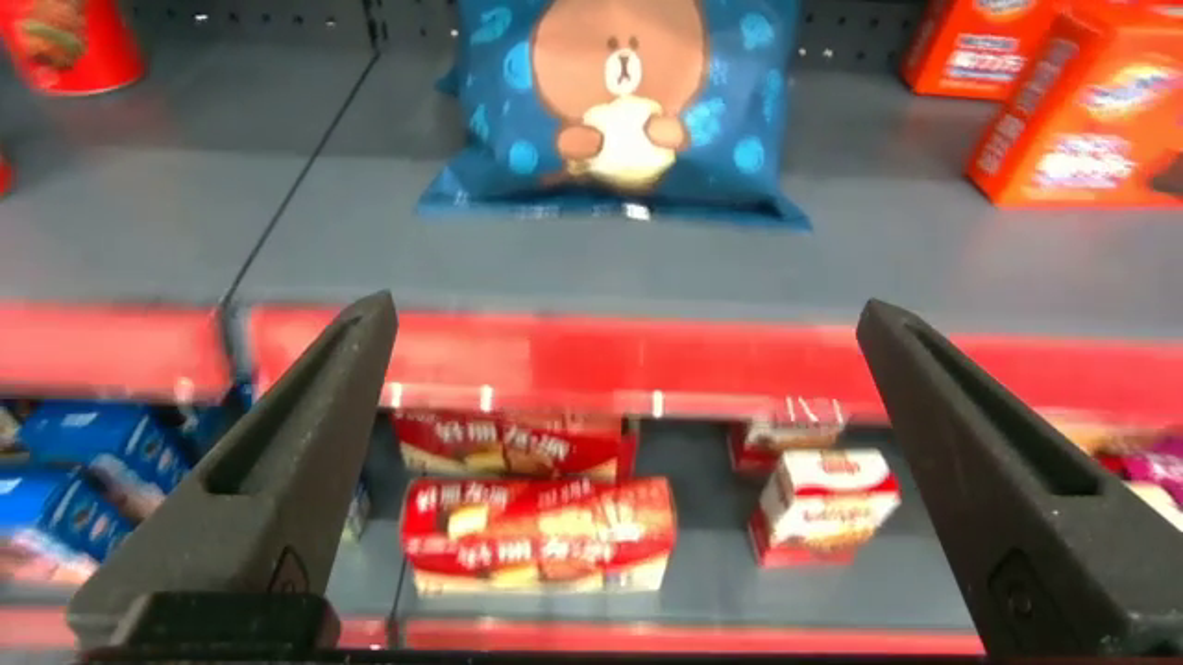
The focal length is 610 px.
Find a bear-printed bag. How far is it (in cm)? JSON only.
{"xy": [621, 93], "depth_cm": 29.3}
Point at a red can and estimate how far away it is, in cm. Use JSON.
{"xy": [67, 36], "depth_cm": 37.7}
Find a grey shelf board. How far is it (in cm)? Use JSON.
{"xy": [161, 163], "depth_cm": 35.2}
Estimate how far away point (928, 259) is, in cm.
31.4
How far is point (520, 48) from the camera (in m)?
0.287
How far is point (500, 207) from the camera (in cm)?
32.7
